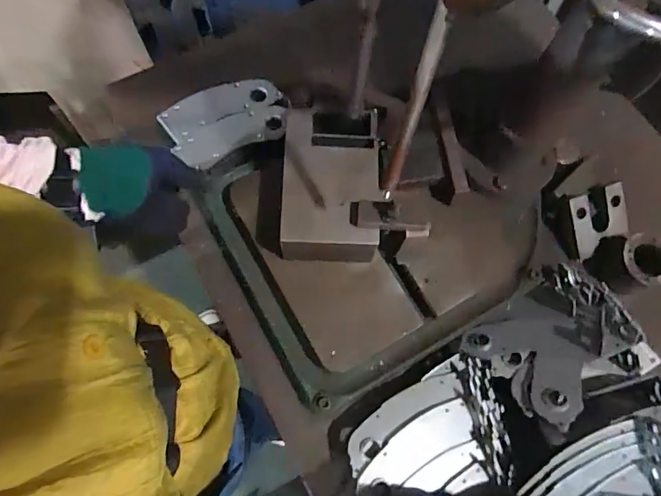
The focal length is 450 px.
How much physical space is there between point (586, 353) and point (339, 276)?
323mm

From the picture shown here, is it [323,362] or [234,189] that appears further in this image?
[234,189]

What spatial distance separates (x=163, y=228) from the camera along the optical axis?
637 millimetres

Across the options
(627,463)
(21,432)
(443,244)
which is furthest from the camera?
(443,244)

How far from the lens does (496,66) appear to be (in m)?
0.744

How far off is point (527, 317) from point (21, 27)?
41.93 inches

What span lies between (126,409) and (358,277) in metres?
0.364

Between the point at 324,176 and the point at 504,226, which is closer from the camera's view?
the point at 324,176

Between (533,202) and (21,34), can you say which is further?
(21,34)

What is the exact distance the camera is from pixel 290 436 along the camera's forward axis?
605 mm

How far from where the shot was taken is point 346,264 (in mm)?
587

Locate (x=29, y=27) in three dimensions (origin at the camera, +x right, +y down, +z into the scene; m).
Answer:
(-0.596, -0.439, 0.904)

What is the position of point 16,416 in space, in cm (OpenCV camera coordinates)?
(-14.1, 7.6, 20.6)

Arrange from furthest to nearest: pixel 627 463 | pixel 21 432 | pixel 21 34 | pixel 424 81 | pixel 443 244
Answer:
pixel 21 34
pixel 443 244
pixel 627 463
pixel 424 81
pixel 21 432

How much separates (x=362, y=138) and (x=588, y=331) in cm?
38.1

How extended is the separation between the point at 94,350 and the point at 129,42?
1.036 m

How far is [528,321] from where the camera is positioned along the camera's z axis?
23.88 inches

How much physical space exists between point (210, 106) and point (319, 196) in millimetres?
247

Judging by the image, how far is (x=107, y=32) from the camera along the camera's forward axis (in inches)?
39.62

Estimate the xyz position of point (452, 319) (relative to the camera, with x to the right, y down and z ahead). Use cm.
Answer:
(16.4, 9.6, 60.0)

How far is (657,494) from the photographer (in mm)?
461

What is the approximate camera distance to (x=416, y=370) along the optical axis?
0.623 meters

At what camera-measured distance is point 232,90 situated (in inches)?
26.88
